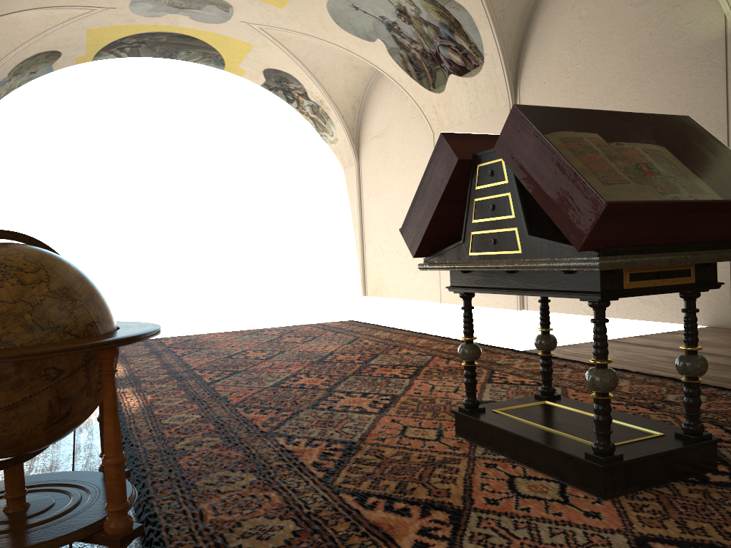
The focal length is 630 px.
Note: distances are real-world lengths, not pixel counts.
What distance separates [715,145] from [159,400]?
483 centimetres

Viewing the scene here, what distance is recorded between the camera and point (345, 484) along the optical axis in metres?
3.43

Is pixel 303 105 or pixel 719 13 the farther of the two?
pixel 303 105

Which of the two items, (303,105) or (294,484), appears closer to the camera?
(294,484)

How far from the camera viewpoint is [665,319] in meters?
9.85

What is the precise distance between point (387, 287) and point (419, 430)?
1433cm

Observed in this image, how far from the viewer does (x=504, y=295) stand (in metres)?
13.4

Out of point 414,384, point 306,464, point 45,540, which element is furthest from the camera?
point 414,384

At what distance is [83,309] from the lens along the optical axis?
8.42ft

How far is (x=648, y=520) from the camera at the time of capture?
2801mm

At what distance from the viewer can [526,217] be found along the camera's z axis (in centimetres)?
327

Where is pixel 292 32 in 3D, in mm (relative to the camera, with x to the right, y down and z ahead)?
(-1852, -6435, 16016)

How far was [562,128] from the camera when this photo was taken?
3078mm

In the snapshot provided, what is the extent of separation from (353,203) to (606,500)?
58.6 ft

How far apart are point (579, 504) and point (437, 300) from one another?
43.2 feet

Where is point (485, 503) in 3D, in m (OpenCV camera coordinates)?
(0.58, 1.05, 3.08)

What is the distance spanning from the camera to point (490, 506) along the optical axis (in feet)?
9.94

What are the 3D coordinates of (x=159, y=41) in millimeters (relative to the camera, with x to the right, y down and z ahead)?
(-5701, -6803, 17521)

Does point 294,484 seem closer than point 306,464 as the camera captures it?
Yes

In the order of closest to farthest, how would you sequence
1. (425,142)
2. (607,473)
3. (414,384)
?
(607,473) → (414,384) → (425,142)

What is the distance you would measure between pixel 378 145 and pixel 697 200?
1627 cm

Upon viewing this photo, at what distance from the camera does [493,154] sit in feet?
11.4

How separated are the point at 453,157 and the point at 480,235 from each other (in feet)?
1.56
